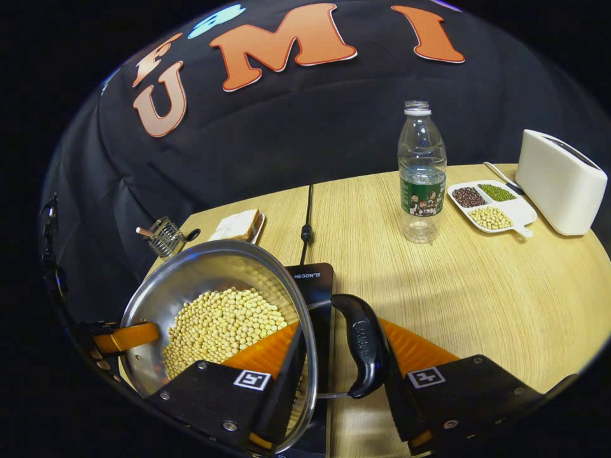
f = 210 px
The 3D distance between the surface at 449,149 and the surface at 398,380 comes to 59.9 cm.
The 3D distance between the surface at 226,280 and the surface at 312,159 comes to 42.1 cm.
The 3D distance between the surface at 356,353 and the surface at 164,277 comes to 22.5 cm.
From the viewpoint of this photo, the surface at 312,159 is 51.3 cm away.
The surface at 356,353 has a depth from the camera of 8.6 cm.
